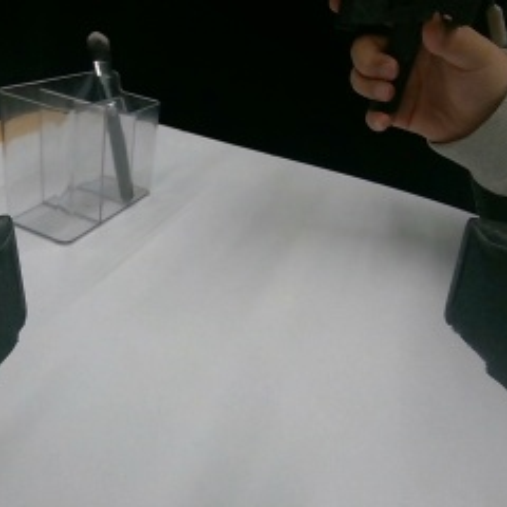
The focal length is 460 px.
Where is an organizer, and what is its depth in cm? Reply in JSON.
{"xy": [74, 155], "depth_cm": 31.4}
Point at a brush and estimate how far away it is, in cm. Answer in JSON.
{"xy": [110, 119], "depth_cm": 33.5}
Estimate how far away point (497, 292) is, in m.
0.08
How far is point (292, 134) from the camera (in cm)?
74.7
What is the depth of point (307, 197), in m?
0.50
